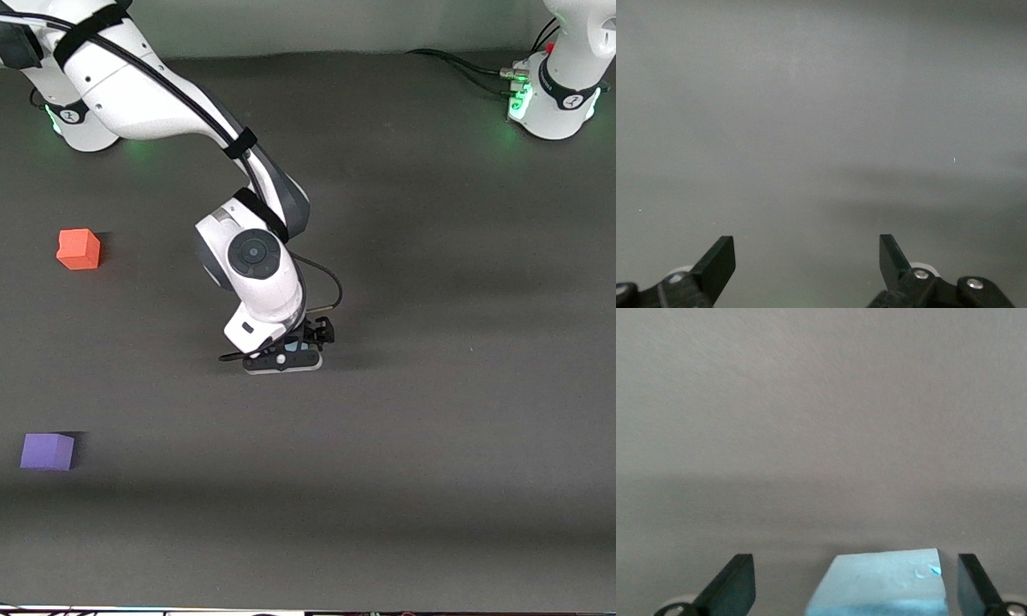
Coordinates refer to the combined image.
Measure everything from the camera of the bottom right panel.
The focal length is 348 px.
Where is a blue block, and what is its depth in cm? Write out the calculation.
Pixel: (882, 604)
Opposite edges: (806, 610), (947, 601)
Apparent size = √((947 − 806)² + (610 − 601)²) = 141 px
Physical size ≈ 5.6 cm
Distance from the camera = focal length × physical size / apparent size = 348 × 5.6 / 141 = 13.8 cm
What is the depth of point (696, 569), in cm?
20.5
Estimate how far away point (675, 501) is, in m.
0.20
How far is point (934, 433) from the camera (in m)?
0.19
